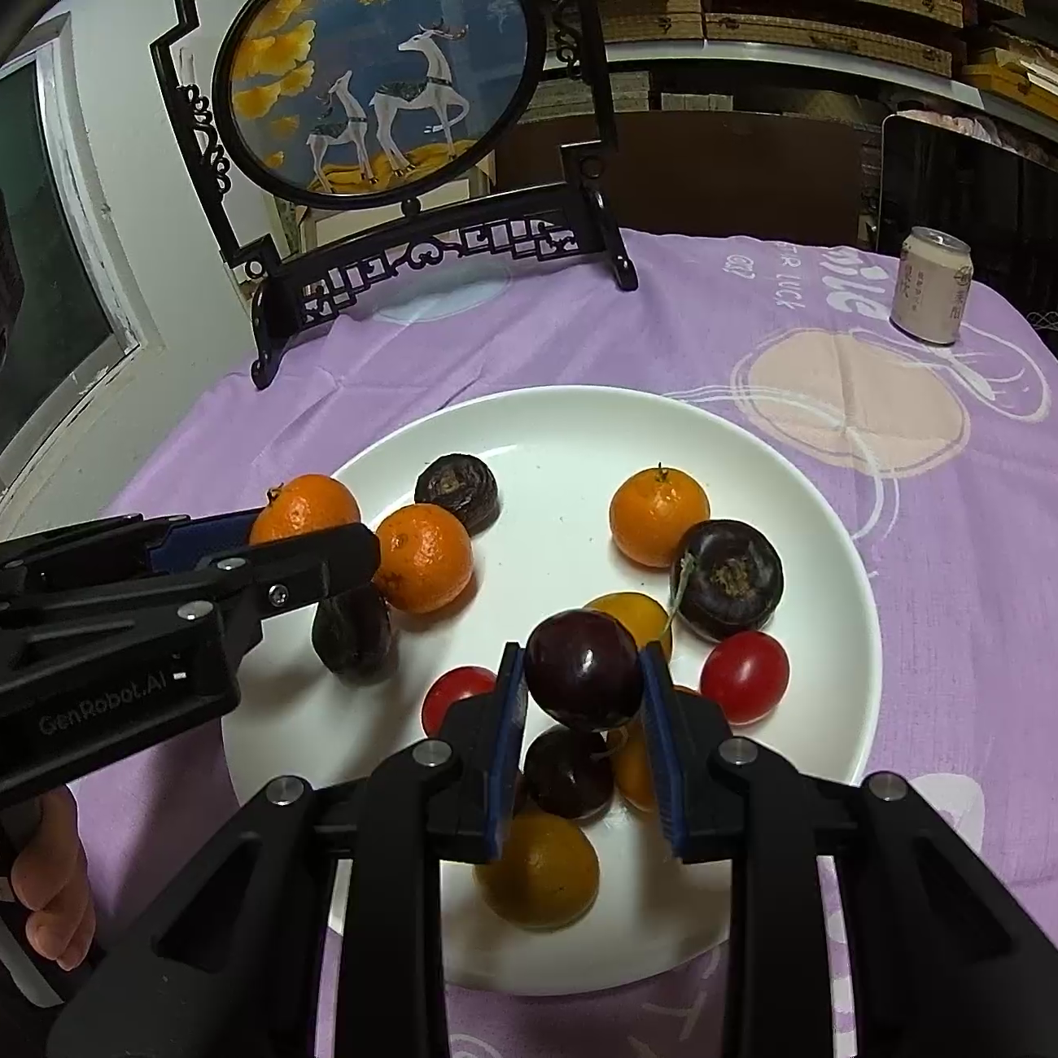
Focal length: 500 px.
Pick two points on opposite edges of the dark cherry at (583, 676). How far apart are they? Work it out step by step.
Physical span ≈ 2.9 cm
Edge pixels: (575, 610), (591, 731)
Apparent span = √((591 - 575)² + (731 - 610)²) = 122 px
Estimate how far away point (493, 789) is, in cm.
7.1
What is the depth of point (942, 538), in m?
0.199
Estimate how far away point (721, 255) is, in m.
0.452
